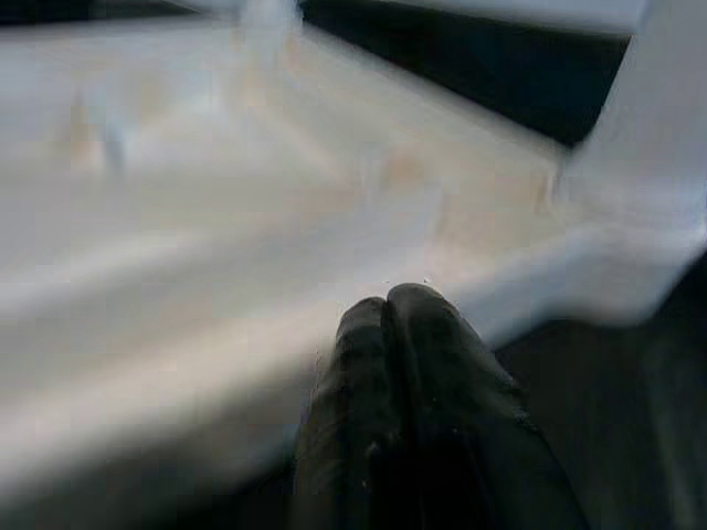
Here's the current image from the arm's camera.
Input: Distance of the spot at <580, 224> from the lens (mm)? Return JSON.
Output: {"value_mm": 155}
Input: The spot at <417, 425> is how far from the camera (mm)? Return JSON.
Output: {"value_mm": 61}
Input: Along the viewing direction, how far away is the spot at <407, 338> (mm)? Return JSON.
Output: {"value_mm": 73}
